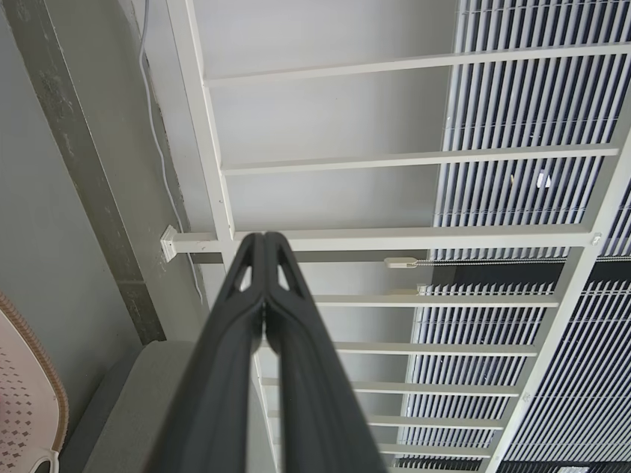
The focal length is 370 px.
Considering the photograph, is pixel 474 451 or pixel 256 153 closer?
pixel 256 153

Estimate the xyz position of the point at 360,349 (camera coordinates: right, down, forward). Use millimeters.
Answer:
(125, 325, 1106)

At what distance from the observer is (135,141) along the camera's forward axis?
0.739m

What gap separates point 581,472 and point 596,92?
1.576 metres

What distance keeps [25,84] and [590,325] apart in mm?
1486

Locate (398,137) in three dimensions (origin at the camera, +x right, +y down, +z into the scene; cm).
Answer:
(21.4, -26.1, 100.2)

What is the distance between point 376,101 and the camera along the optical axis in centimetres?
94.8

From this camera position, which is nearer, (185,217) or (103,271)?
(103,271)

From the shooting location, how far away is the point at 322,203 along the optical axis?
3.629 ft

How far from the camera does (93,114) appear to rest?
0.592m

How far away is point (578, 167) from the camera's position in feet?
2.809

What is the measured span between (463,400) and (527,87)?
98.3 cm

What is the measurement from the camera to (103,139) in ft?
2.050

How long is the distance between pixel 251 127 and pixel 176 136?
0.209 m

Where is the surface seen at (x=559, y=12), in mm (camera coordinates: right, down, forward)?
(431, -398, 693)

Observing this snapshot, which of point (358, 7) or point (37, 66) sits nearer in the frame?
point (37, 66)

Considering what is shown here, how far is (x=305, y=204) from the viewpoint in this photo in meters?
1.108

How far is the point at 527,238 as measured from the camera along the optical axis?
874 millimetres

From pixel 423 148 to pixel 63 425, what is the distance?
0.973m

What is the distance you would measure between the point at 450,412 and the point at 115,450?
1141 millimetres

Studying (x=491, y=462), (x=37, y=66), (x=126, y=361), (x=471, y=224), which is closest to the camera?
(x=37, y=66)

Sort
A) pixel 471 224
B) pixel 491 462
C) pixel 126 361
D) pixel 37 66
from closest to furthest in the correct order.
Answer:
pixel 37 66
pixel 126 361
pixel 471 224
pixel 491 462

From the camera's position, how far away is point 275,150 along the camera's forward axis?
3.327ft
